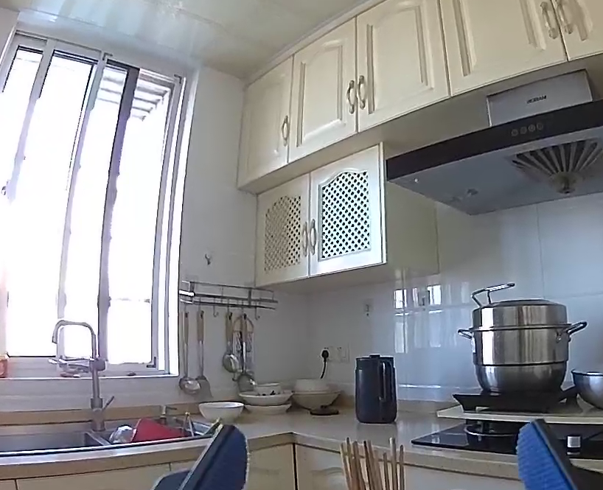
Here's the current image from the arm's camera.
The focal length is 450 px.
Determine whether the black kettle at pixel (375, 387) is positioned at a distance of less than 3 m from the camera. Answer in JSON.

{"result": true}

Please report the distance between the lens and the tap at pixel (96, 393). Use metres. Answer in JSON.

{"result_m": 1.30}

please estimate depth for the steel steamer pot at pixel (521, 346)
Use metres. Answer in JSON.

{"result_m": 1.00}

